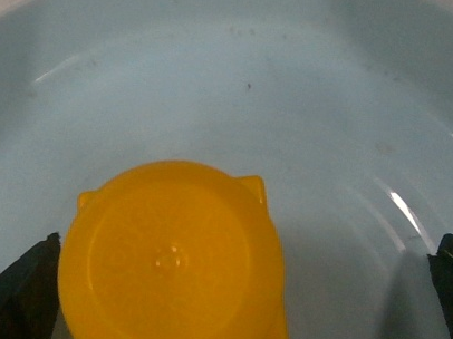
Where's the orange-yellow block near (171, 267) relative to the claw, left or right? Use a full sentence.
The orange-yellow block near (171, 267) is positioned to the gripper's left.
